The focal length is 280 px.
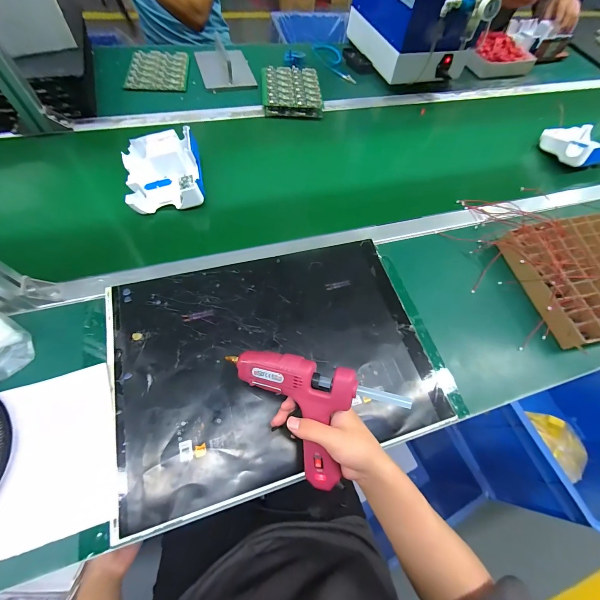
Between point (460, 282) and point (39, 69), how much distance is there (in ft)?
3.087

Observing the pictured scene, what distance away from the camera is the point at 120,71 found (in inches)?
28.87

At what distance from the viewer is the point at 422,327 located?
0.508 metres

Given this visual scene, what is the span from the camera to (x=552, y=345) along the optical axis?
51.1cm

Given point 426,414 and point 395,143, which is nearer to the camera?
point 426,414

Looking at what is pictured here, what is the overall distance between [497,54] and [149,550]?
159.0 centimetres

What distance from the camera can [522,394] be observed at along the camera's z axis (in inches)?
18.23

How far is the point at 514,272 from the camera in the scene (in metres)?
0.556

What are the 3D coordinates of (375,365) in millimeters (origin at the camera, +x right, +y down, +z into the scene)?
(125, 108, 469)

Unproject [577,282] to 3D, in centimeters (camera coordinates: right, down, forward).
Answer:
(52.2, -3.3, 53.3)

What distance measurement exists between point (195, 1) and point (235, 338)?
1092 millimetres

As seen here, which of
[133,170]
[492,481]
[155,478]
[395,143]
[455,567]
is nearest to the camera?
[455,567]

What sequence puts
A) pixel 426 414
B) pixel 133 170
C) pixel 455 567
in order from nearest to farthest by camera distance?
pixel 455 567, pixel 426 414, pixel 133 170

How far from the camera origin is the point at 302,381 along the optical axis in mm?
325

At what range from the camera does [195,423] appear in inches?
15.94

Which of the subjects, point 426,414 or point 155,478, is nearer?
point 155,478

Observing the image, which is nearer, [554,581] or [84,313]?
[84,313]

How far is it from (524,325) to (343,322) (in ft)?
1.095

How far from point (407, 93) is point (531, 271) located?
63.2 centimetres

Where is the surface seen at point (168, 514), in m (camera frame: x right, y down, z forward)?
(-0.167, 0.273, 0.360)

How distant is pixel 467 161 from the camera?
94.2 cm

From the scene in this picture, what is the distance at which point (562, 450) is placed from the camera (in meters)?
0.677

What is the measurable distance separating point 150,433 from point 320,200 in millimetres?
1028
